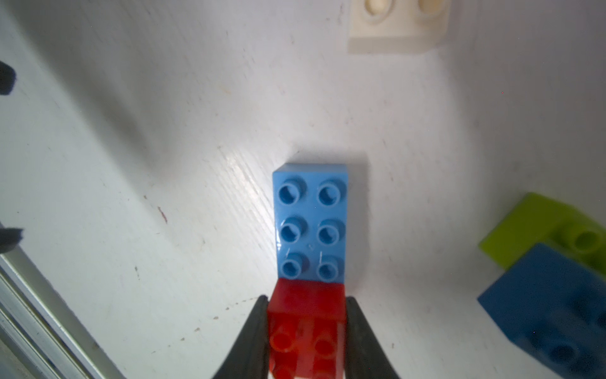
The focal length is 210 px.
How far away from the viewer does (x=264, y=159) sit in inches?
3.64

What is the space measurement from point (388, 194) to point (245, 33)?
81mm

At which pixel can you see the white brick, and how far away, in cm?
(396, 29), 7.3 cm

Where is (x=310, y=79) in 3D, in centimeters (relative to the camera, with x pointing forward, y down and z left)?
(8.1, -3.9, -0.3)

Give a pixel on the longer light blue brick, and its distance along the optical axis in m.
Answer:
[311, 223], 0.083 m

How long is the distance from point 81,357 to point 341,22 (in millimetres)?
250

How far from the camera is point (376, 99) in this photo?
3.15 inches

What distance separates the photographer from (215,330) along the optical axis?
0.126m

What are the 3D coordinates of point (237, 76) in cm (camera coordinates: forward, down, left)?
(8.4, -4.1, 2.6)

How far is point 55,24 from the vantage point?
88mm

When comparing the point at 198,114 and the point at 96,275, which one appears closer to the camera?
the point at 198,114

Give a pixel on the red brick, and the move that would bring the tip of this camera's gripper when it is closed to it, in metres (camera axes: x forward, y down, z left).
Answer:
(306,315), offset (-0.018, -0.008, -0.001)

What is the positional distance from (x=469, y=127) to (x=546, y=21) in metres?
0.035

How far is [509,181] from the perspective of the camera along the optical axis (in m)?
0.083

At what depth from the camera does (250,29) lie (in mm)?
79

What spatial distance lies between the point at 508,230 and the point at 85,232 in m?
0.205

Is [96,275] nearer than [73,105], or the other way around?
[73,105]

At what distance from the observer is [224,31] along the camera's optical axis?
3.15 inches

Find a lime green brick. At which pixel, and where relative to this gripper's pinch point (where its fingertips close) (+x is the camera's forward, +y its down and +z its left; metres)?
(537,227), offset (-0.018, -0.038, -0.085)

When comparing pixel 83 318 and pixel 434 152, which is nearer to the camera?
pixel 434 152

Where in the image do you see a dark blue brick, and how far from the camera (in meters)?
[550, 305], 0.067 meters

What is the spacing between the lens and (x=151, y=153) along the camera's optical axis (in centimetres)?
9.8
